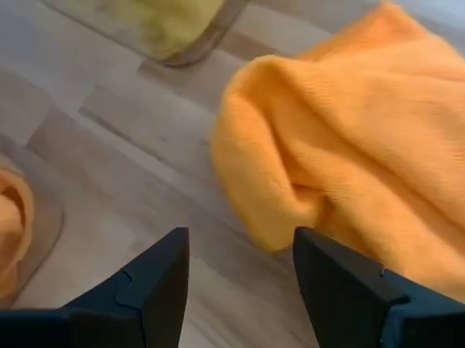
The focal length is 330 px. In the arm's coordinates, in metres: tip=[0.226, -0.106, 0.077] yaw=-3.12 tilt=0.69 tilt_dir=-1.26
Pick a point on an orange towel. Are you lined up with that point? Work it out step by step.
Orange towel: pixel (375, 136)
Going straight down, the gripper lands at: (264, 260)
Offset right in the image ≈ 0.058 m
Offset up in the image ≈ 0.055 m
Image right, in the arm's axes = (cos(yaw), sin(yaw)) = (cos(-3.12), sin(-3.12)) = (-1.000, -0.022)
Image up, in the arm's axes = (-sin(yaw), cos(yaw)) = (0.022, -1.000)
Move = offset right * image right + offset up * image up = 0.058 * (-1.000, -0.022) + 0.055 * (0.022, -1.000) = (-0.057, -0.056) m
Target = tip + move = (0.226, -0.106) + (-0.057, -0.056) = (0.169, -0.162) m
Distance to move = sqrt((-0.057)^2 + (-0.056)^2) = 0.080 m
Lined up (within 0.02 m)? 0.080 >= 0.02, so no
